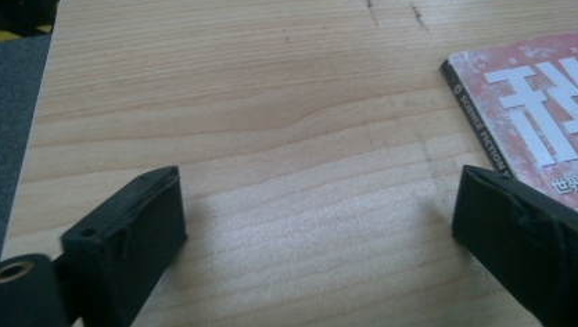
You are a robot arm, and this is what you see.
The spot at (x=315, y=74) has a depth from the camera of 12.9 cm.
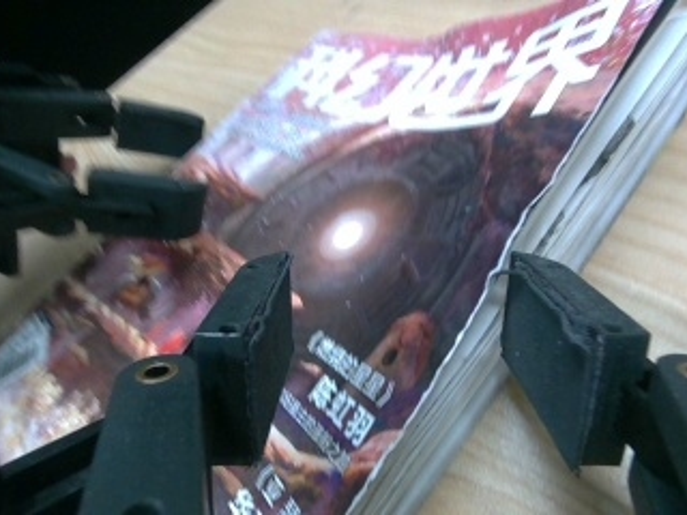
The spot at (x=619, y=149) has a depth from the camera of 12.8 cm.
